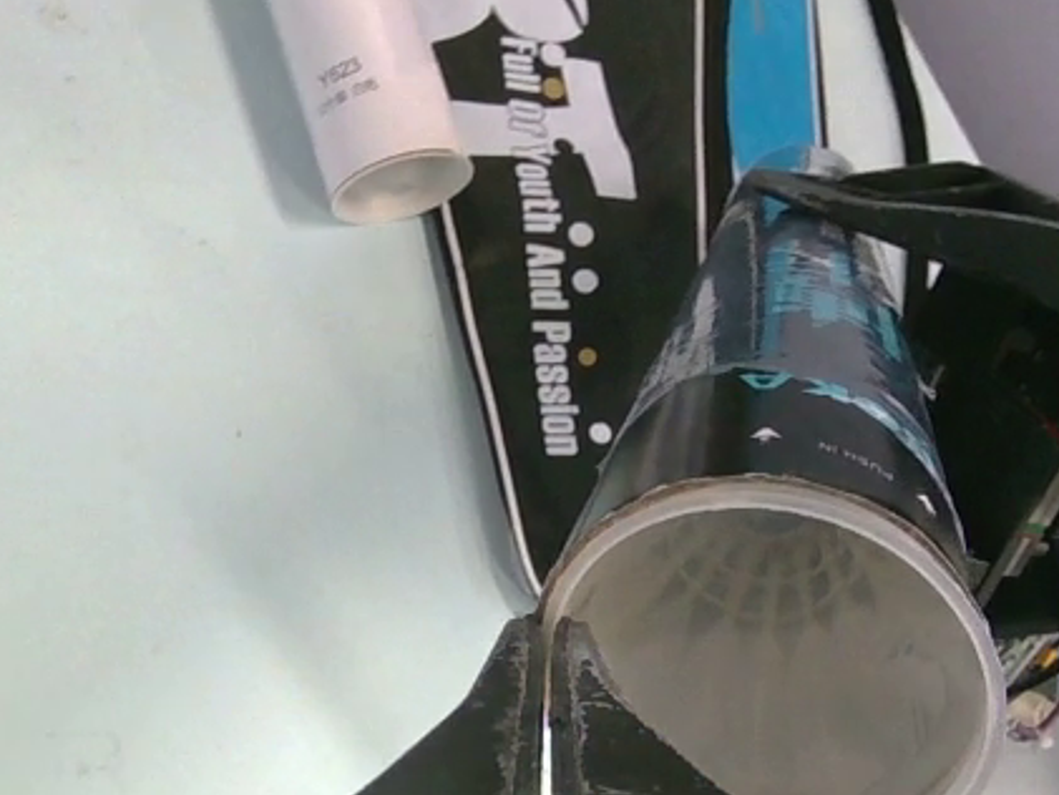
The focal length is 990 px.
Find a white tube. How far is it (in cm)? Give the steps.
Location: (360, 59)
Endpoints: (293, 76), (422, 35)
Size in the image = √((422 − 293)² + (76 − 35)²) = 135 px
Physical size ≈ 6.0 cm
Depth = focal length × physical size / size in the image = 990 × 6.0 / 135 = 44.0 cm
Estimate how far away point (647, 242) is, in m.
0.510
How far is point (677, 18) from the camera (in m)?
0.560
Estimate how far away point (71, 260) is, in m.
0.397
